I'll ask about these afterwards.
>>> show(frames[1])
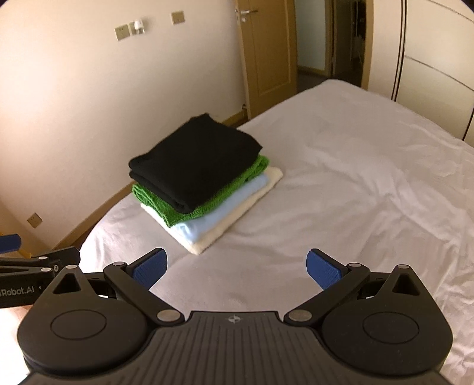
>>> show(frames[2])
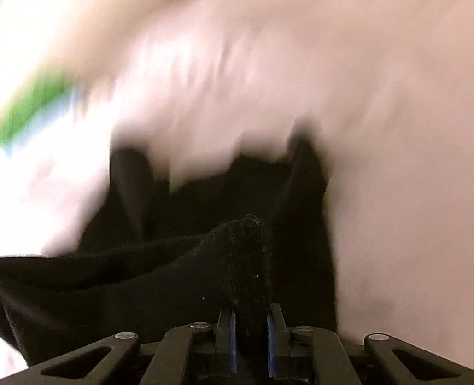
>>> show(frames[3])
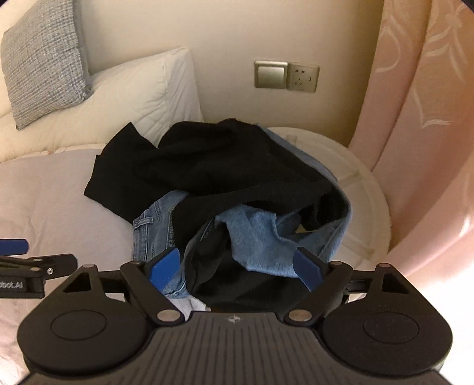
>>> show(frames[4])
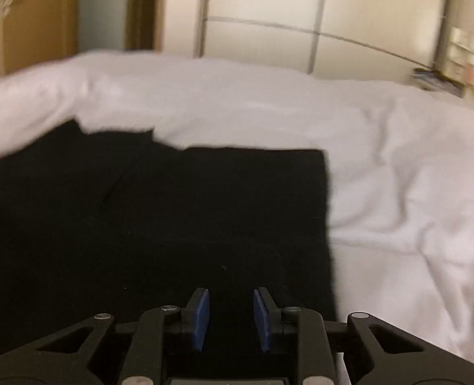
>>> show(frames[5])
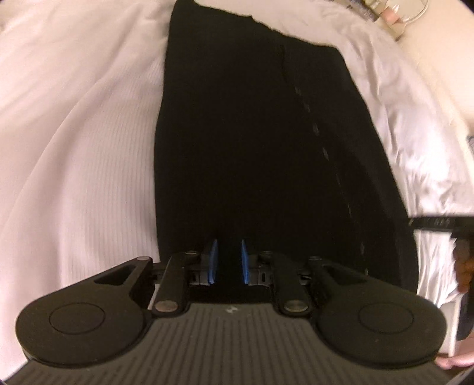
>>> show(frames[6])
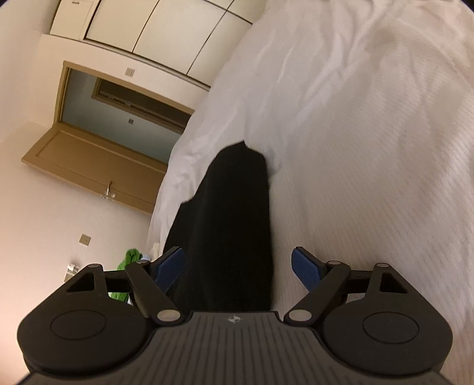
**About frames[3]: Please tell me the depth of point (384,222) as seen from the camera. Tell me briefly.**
The camera is 16.5 in from point (384,222).

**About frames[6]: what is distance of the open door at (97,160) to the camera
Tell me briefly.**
Its depth is about 77.5 in.

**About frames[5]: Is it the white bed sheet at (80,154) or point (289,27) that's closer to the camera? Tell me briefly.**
The nearer one is the white bed sheet at (80,154).

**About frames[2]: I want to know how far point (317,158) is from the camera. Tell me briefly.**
The depth is 14.5 in.

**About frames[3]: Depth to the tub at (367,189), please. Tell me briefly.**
18.5 in, roughly.

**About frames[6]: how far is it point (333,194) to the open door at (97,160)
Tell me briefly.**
That's roughly 94.7 in.

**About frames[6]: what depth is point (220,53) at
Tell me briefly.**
Depth: 67.4 in.

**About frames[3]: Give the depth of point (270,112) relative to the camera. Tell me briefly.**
The camera is 24.0 in from point (270,112).

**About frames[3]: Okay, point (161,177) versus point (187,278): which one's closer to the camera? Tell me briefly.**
Should be point (187,278).

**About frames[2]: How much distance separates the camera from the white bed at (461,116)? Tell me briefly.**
Estimated at 12.8 in.

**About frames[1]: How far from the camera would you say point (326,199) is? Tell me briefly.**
The depth is 21.0 in.

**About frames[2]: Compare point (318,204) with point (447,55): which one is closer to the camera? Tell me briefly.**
It looks like point (318,204) is nearer.

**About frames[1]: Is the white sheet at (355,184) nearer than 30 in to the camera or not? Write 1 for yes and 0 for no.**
1

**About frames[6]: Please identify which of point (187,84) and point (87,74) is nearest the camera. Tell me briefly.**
I'd say point (187,84).

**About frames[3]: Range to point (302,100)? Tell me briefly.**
About 22.1 in.

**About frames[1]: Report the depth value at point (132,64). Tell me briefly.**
Its depth is about 40.4 in.

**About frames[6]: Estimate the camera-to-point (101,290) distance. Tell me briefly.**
That's 2.5 in.

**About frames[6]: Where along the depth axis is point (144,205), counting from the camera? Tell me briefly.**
I'd estimate 79.0 in.

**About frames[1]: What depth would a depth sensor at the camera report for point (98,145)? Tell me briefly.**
45.0 in.

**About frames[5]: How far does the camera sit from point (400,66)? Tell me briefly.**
The camera is 19.0 in from point (400,66).

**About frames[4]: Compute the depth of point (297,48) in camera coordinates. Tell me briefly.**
Around 73.3 in.

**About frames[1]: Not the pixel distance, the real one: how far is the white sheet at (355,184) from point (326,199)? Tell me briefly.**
About 4.3 in apart.

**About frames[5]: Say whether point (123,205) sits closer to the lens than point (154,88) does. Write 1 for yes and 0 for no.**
1

